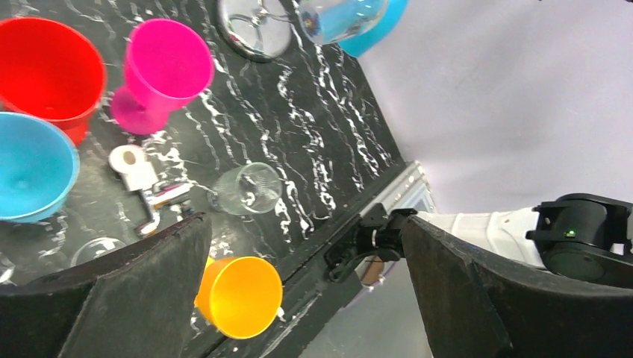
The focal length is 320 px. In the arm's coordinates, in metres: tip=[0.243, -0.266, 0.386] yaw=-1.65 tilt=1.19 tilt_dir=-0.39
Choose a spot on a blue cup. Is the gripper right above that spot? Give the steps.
Blue cup: pixel (38, 152)
Spot straight below the gripper: (141, 238)
Error right in the picture ~ -0.115 m
Error up in the picture ~ 0.071 m
Picture right, in the arm's axes = (cos(yaw), sin(yaw)) = (cos(-1.65), sin(-1.65)) = (-0.079, -0.997)
Picture up, in the arm's axes = (-sin(yaw), cos(yaw)) = (0.997, -0.079)
Move = error right * picture right + error up * picture up = -0.115 * (-0.079, -0.997) + 0.071 * (0.997, -0.079) = (0.080, 0.109) m
Target = tip + move = (0.243, -0.266) + (0.080, 0.109) = (0.323, -0.157) m
Length of the move = sqrt(0.080**2 + 0.109**2) = 0.135 m
Lined up (within 0.02 m)? 0.135 >= 0.02, so no
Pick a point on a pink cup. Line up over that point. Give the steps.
Pink cup: pixel (168, 63)
Spot straight below the gripper: (141, 238)
Error right in the picture ~ -0.014 m (measured in the arm's xy plane; from this camera angle, the point appears right of the landing spot)
Error up in the picture ~ 0.201 m
Picture right, in the arm's axes = (cos(yaw), sin(yaw)) = (cos(-1.65), sin(-1.65)) = (-0.079, -0.997)
Picture up, in the arm's axes = (-sin(yaw), cos(yaw)) = (0.997, -0.079)
Move = error right * picture right + error up * picture up = -0.014 * (-0.079, -0.997) + 0.201 * (0.997, -0.079) = (0.202, -0.002) m
Target = tip + move = (0.243, -0.266) + (0.202, -0.002) = (0.445, -0.268) m
Length of the move = sqrt(0.202**2 + (-0.002)**2) = 0.202 m
Lined up before moving (within 0.02 m)? 0.202 >= 0.02, so no
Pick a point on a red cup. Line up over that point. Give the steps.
Red cup: pixel (51, 61)
Spot straight below the gripper: (141, 238)
Error right in the picture ~ -0.117 m
Error up in the picture ~ 0.156 m
Picture right, in the arm's axes = (cos(yaw), sin(yaw)) = (cos(-1.65), sin(-1.65)) = (-0.079, -0.997)
Picture up, in the arm's axes = (-sin(yaw), cos(yaw)) = (0.997, -0.079)
Move = error right * picture right + error up * picture up = -0.117 * (-0.079, -0.997) + 0.156 * (0.997, -0.079) = (0.165, 0.104) m
Target = tip + move = (0.243, -0.266) + (0.165, 0.104) = (0.408, -0.162) m
Length of the move = sqrt(0.165**2 + 0.104**2) = 0.195 m
Lined up before moving (within 0.02 m)? 0.195 >= 0.02, so no
